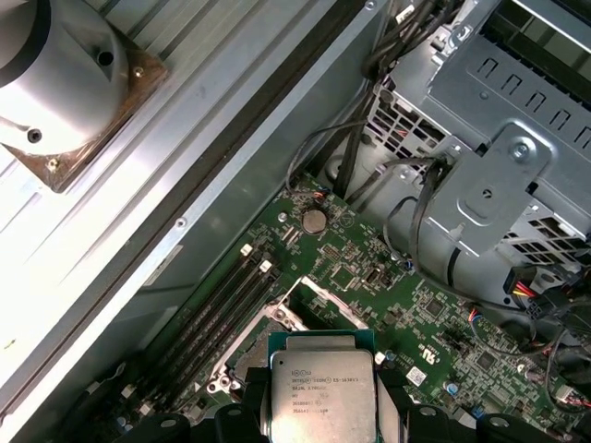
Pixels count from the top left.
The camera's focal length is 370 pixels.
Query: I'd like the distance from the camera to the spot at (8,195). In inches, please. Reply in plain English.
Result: Seen from the camera, the spot at (8,195) lies at a depth of 13.3 inches.
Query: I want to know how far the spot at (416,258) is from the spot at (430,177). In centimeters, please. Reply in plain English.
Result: Taking depth into account, the spot at (416,258) and the spot at (430,177) are 6.3 centimeters apart.
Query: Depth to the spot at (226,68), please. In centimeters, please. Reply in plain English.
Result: The distance between the lens and the spot at (226,68) is 34.4 centimeters.
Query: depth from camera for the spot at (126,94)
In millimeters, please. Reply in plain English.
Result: The spot at (126,94) is at a depth of 338 millimeters.
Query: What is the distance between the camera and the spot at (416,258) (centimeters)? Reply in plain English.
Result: Looking through the camera, the spot at (416,258) is about 27.2 centimeters away.
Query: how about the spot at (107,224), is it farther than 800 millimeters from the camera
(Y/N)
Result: N
